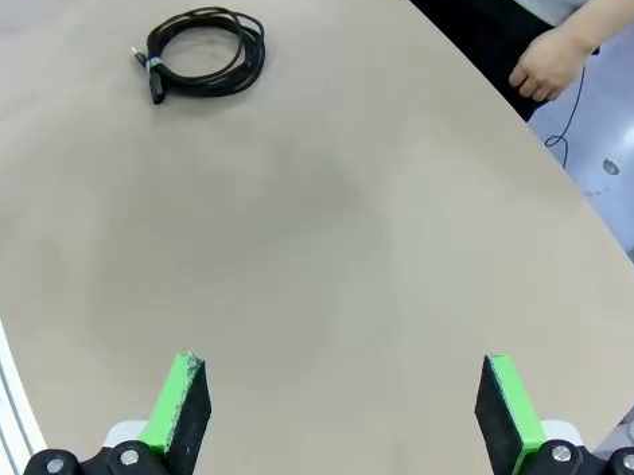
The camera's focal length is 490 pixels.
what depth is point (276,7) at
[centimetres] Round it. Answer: 58 cm
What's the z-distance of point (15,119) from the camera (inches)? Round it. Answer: 18 in
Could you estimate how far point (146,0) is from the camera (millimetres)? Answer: 562 mm
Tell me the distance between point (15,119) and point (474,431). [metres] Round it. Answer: 0.56 m
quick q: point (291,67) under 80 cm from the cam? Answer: yes
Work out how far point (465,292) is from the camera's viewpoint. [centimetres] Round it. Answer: 43 cm
